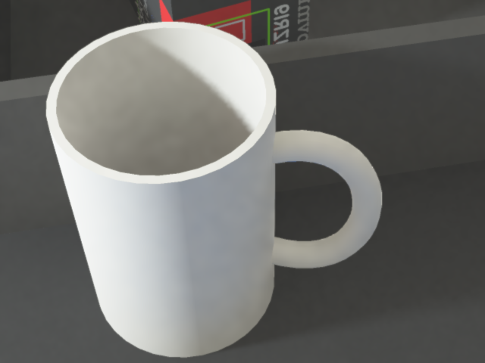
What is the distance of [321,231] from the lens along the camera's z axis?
1.165ft

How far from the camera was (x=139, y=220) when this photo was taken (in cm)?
25.5

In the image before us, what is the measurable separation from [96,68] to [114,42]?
1.1 centimetres

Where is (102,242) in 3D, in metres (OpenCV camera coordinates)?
(-0.045, 0.020, 0.274)

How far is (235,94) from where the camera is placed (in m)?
0.296

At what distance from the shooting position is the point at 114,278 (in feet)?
0.949

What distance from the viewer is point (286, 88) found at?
12.68 inches

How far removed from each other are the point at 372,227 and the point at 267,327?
2.46 inches

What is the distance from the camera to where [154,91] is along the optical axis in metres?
0.306

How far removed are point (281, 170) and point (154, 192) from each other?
0.401 feet

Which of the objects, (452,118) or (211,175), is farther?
(452,118)

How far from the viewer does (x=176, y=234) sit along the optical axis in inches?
10.24

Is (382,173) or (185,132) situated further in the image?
(382,173)

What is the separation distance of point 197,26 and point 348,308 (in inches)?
4.91

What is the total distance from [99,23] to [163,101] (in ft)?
0.481

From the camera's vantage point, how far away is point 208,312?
298mm

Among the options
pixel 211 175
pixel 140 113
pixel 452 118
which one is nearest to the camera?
pixel 211 175

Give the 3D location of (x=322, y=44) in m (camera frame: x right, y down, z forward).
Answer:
(0.030, -0.051, 0.317)

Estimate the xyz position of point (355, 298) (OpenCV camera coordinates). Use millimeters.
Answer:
(44, 46, 334)

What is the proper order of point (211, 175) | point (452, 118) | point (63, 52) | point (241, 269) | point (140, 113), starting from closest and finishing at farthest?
point (211, 175) < point (241, 269) < point (140, 113) < point (452, 118) < point (63, 52)

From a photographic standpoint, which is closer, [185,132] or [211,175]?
[211,175]

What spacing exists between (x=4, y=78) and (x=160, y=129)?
11.2 cm

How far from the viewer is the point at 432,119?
351mm
